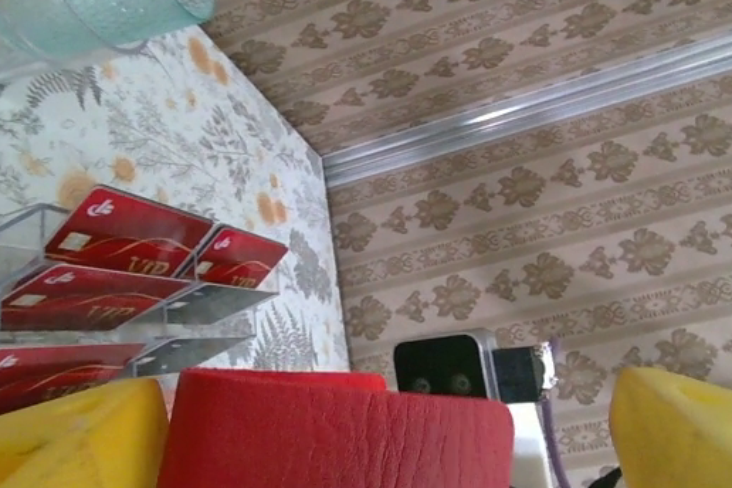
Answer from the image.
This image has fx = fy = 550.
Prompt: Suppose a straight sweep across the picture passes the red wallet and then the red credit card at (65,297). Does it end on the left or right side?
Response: Left

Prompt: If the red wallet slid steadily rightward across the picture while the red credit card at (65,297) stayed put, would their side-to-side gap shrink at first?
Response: No

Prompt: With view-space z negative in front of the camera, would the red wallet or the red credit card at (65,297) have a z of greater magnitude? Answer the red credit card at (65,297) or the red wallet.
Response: The red credit card

